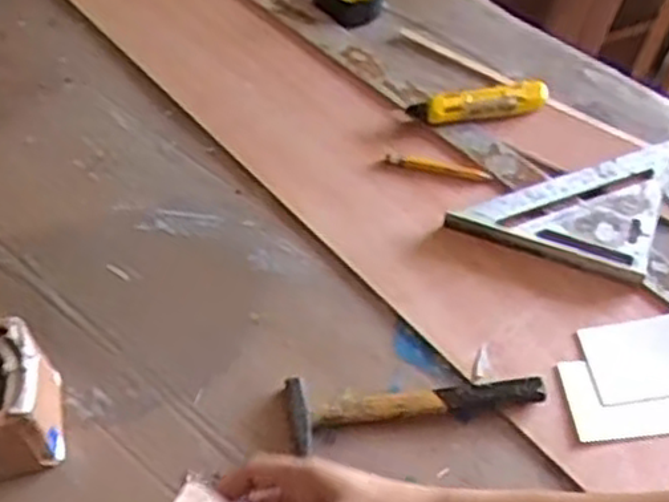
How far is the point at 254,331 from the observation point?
0.752m

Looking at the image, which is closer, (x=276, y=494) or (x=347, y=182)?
(x=276, y=494)

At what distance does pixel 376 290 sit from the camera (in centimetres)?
77.8

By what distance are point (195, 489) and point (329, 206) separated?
362 millimetres

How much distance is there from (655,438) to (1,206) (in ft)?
2.001

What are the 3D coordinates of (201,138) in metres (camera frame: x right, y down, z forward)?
(-0.132, -0.111, 0.876)

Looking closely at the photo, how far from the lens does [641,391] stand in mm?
725

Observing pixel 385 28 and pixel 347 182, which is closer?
pixel 347 182

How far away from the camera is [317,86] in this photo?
2.975ft

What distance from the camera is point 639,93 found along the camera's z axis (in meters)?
0.930

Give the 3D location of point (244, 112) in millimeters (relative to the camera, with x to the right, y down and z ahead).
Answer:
(-90, -140, 895)

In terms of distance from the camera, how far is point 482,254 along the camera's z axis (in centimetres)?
79.6

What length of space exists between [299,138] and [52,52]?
0.285 m

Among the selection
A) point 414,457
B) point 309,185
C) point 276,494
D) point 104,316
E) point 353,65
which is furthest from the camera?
point 353,65

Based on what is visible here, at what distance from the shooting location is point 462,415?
708 millimetres

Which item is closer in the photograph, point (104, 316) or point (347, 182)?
point (104, 316)

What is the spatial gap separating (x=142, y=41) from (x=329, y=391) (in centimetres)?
44.8

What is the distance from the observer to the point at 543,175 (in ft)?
2.779

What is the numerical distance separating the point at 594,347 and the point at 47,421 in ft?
1.473

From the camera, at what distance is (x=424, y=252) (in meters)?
0.800

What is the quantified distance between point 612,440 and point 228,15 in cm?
59.2

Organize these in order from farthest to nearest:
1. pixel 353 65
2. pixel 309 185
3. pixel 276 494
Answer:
pixel 353 65
pixel 309 185
pixel 276 494

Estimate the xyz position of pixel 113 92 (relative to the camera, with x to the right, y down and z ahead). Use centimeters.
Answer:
(-22.6, -16.2, 91.1)
